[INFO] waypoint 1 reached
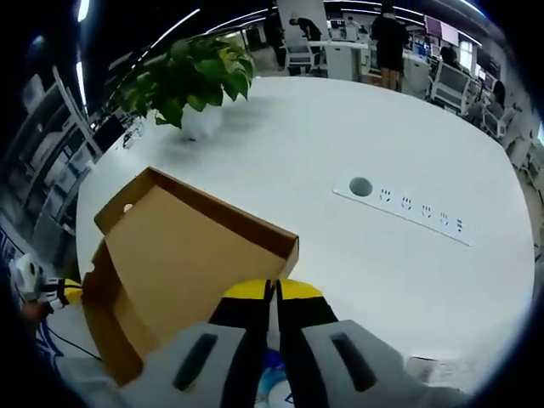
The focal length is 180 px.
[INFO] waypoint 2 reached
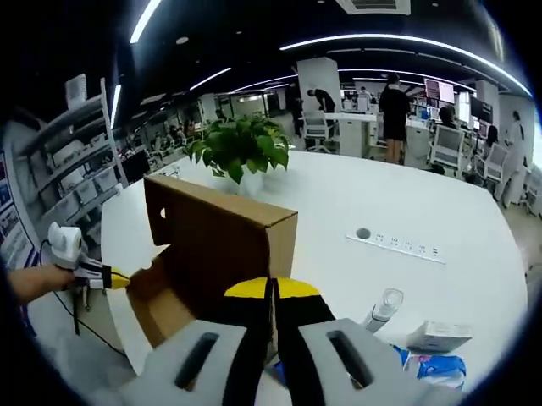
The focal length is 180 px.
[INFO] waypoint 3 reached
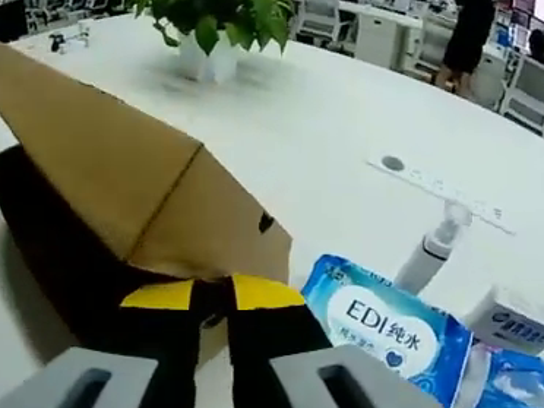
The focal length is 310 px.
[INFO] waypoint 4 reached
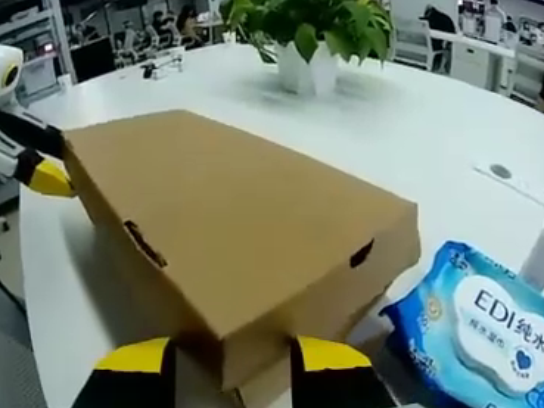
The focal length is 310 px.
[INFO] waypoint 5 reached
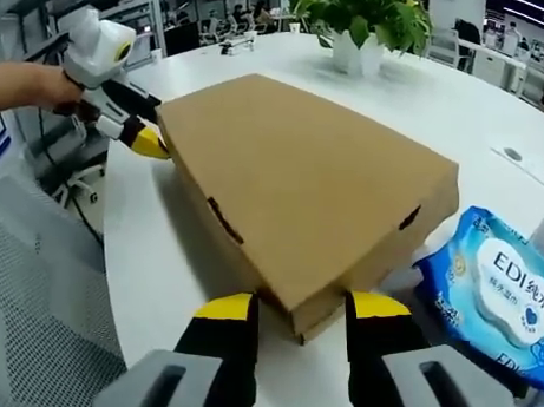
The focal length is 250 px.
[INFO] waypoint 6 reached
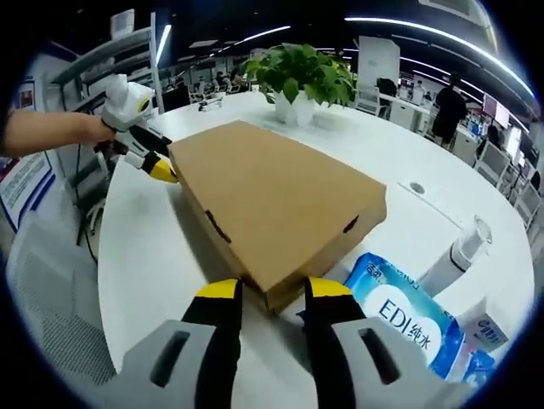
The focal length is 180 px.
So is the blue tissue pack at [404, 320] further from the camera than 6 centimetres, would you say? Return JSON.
{"estimate": true}
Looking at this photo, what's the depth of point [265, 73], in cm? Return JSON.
{"estimate_cm": 44.8}
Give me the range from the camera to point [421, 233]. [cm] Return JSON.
{"estimate_cm": 21.2}
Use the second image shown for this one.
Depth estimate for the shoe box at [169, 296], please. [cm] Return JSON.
{"estimate_cm": 31.2}
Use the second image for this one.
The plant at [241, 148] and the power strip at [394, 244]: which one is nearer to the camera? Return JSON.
{"estimate": "power strip"}
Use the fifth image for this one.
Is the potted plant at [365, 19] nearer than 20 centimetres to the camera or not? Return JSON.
{"estimate": false}
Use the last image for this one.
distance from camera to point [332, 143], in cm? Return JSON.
{"estimate_cm": 46.2}
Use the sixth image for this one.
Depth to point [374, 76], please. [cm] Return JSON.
{"estimate_cm": 354.0}
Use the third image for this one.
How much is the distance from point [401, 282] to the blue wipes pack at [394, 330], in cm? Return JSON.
{"estimate_cm": 5.5}
